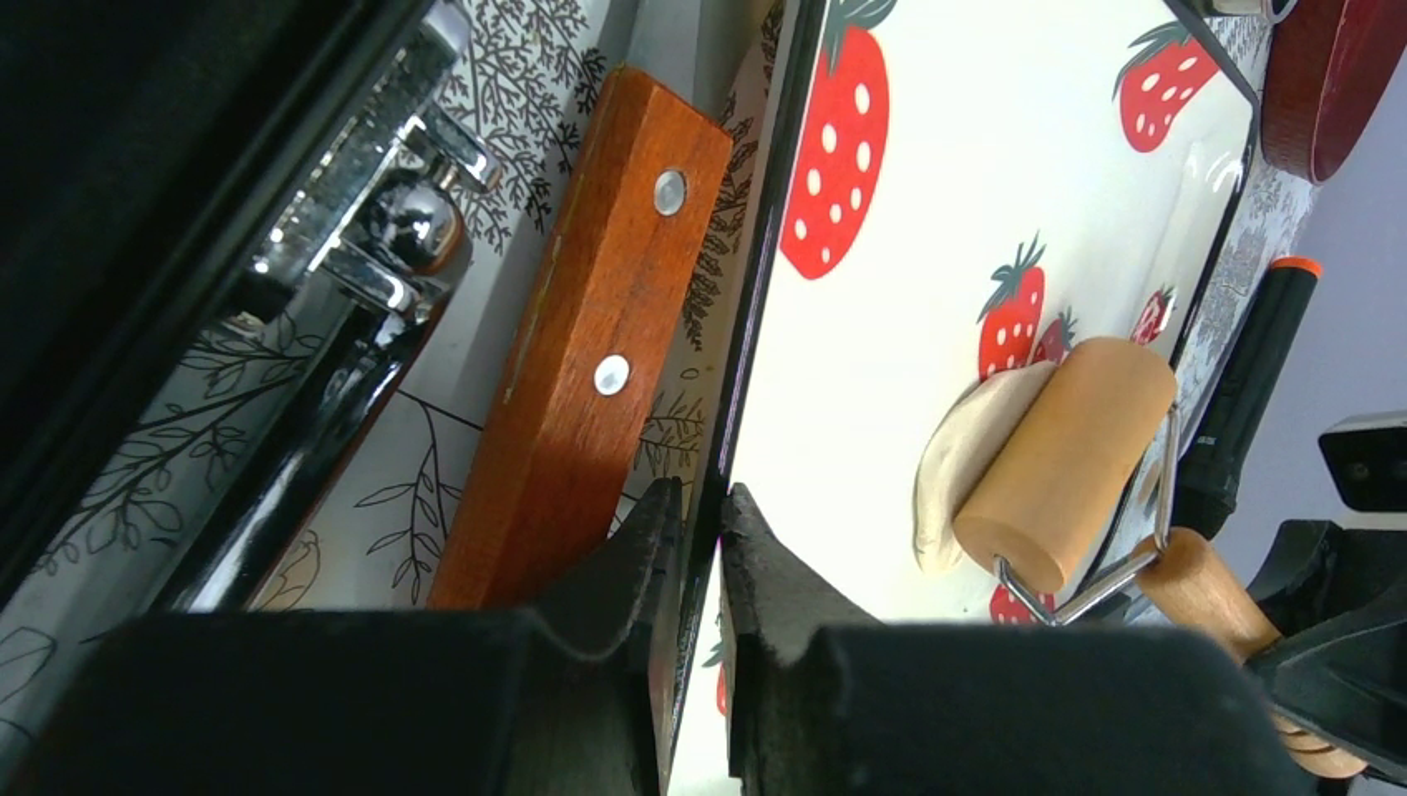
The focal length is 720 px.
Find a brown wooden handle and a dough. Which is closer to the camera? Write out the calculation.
Brown wooden handle: pixel (555, 455), depth ≈ 11.2 cm
Dough: pixel (979, 423), depth ≈ 24.6 cm
Depths: 11.2 < 24.6
Closer to the camera: brown wooden handle
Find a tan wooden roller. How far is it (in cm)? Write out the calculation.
Location: (1032, 514)
Edge pixels: (1018, 427), (1120, 492)
Apparent size = √((1120 - 1018)² + (492 - 427)²) = 121 px
Physical size ≈ 4.0 cm
Distance = focal length · physical size / apparent size = 720 · 4.0 / 121 = 23.8 cm
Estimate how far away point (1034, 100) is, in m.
0.207
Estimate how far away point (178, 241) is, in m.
0.050
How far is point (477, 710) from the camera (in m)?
0.033
